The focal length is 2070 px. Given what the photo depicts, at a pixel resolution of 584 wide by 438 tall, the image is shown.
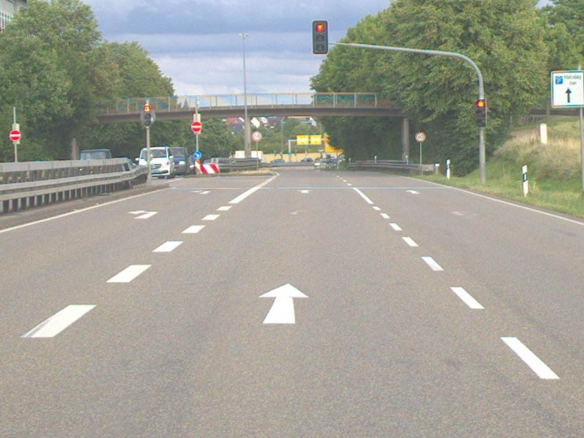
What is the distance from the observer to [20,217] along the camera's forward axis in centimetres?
3762

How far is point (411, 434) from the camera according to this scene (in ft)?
35.6

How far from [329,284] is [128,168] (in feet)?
141

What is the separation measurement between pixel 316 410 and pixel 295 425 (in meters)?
0.59

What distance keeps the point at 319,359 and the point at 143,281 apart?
8.34 m

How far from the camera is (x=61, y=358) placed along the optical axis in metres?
14.5

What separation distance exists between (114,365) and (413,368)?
2.03 meters

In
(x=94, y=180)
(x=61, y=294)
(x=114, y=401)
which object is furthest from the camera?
(x=94, y=180)

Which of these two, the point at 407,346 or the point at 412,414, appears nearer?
the point at 412,414

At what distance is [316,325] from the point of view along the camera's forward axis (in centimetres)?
1723

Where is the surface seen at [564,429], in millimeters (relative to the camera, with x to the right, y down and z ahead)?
(1436, 1100, 10883)

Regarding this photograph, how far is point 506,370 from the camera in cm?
1373

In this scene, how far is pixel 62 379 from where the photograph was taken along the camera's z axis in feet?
43.2

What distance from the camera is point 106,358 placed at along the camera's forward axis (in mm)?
14510

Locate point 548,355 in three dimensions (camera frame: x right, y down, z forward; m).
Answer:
(1.83, 0.97, 14.74)

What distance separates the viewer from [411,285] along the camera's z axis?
72.4 feet

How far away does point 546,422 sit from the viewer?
11186mm

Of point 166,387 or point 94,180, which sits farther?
point 94,180

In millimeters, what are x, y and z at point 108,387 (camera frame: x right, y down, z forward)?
(-1136, 1034, 12819)

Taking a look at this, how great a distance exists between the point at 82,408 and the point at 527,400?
2.63m

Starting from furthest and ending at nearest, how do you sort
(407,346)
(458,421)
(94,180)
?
(94,180), (407,346), (458,421)

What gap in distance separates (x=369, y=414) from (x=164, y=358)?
3.28 metres
